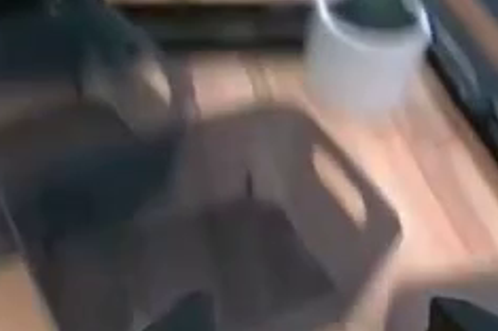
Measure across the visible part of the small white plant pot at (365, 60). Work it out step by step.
Real size ~ 9.2 cm
Opposite edges: (308, 41), (421, 59)
Size in the image = sqrt((421 - 308)**2 + (59 - 41)**2) = 114 px
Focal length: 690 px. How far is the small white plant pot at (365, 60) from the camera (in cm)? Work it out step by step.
Distance from the camera = focal length * real size / size in the image = 690 * 9.2 / 114 = 55.7 cm
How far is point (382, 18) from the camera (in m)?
0.54
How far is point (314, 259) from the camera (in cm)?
46.6
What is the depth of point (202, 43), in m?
0.60
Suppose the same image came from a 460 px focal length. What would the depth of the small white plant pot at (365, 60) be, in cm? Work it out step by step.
Distance from the camera = focal length * real size / size in the image = 460 * 9.2 / 114 = 37.1 cm
